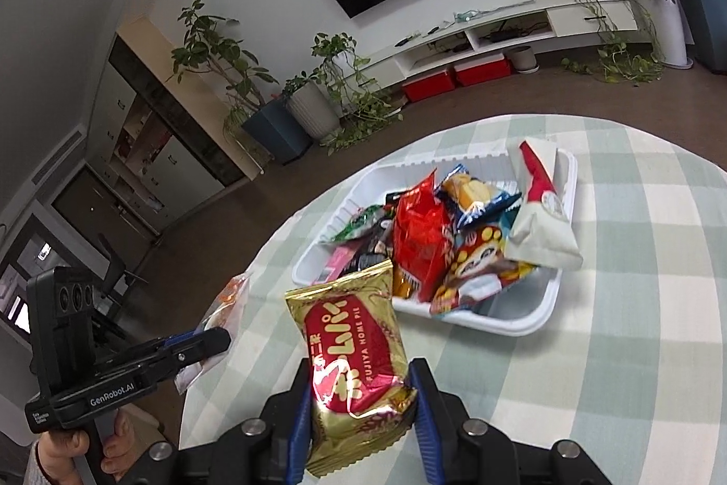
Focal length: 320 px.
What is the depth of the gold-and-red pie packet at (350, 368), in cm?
10.1
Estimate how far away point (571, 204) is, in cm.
20.5
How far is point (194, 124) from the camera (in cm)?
266.9
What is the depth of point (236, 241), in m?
2.198
